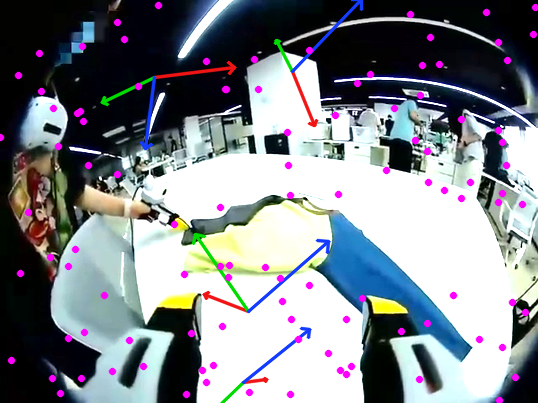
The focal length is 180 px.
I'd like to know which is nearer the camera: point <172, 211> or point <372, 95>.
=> point <172, 211>
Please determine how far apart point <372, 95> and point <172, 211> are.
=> 629.2 centimeters
